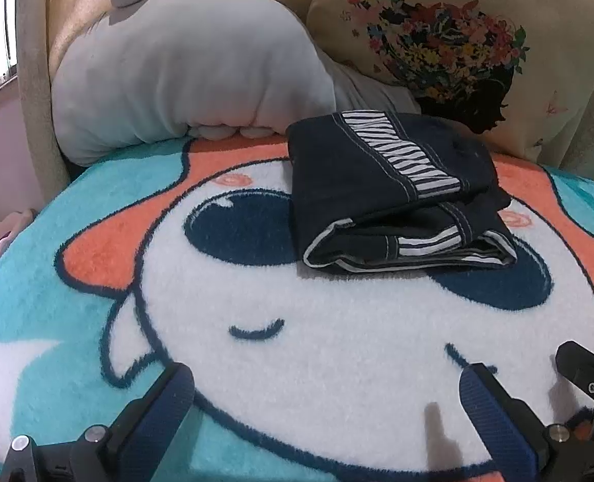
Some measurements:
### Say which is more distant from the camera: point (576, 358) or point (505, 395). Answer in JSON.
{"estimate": "point (576, 358)"}

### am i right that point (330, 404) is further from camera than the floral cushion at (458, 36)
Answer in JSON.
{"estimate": false}

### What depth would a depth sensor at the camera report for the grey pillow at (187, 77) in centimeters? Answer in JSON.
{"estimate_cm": 26.3}

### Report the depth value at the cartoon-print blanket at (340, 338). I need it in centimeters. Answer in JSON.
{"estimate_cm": 14.8}

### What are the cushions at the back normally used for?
Resting or leaning on

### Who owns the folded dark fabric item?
The photo can't tell

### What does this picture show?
A folded dark garment with striped trim lies on a colourful cartoon-print blanket, with cushions behind it and gripper fingers in the foreground.

